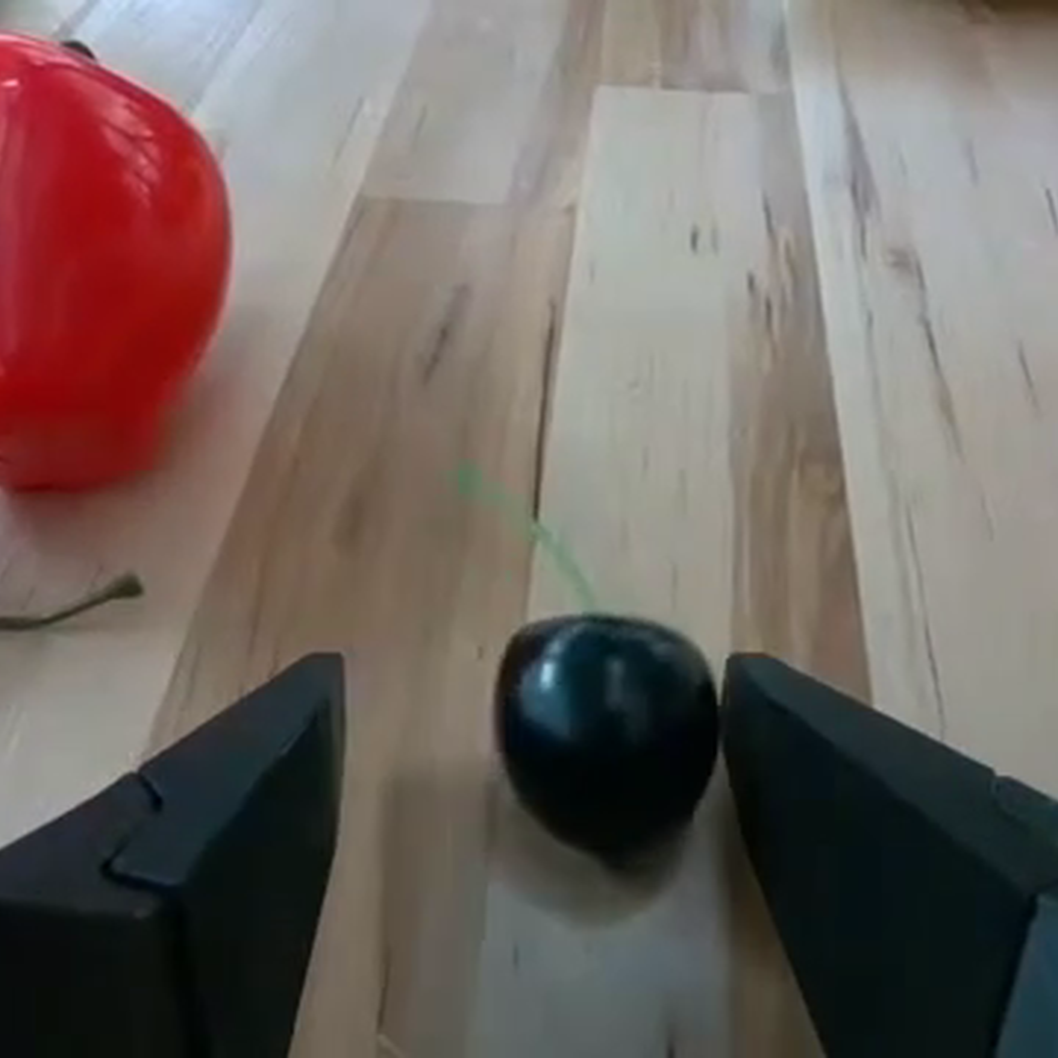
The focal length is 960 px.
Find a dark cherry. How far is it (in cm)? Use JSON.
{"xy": [606, 677], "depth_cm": 9.8}
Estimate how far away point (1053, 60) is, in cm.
21.7
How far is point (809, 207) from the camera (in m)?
0.183
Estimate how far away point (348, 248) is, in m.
0.179
